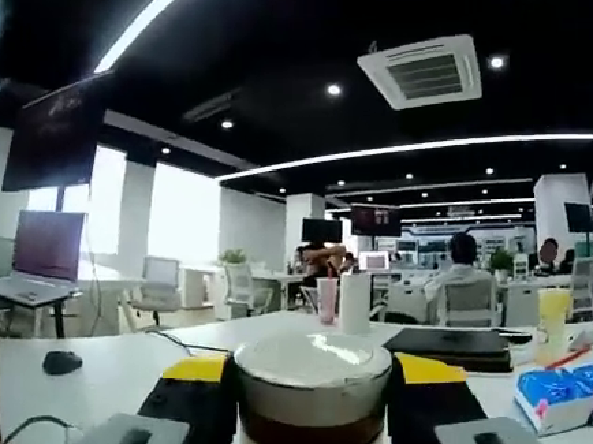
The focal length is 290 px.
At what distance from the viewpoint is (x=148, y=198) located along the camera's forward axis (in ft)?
15.097

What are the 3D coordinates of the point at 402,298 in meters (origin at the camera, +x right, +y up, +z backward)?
(1.007, -0.732, -2.557)

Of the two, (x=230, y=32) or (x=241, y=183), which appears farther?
(x=241, y=183)

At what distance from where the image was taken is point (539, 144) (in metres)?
3.189

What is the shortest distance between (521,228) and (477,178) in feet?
5.291

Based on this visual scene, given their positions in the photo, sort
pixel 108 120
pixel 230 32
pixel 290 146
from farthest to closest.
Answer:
pixel 290 146
pixel 108 120
pixel 230 32

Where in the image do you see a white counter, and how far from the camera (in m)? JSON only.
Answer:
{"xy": [130, 366], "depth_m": 0.483}

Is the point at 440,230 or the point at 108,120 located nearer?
the point at 108,120

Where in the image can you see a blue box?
(569,390)

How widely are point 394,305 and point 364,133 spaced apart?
245.4cm

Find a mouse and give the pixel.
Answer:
[60,362]

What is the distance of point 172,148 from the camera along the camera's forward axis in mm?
4664

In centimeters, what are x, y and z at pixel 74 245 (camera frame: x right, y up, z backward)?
(-69.2, -6.9, -69.8)

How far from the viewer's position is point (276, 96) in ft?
10.493

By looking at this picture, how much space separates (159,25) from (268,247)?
5.468 meters

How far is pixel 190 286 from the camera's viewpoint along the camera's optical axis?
4.351 metres

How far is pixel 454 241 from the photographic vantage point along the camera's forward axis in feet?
6.404

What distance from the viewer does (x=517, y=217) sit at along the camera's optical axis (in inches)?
191.88

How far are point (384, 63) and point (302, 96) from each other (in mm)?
1307

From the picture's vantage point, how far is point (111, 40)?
1934 mm
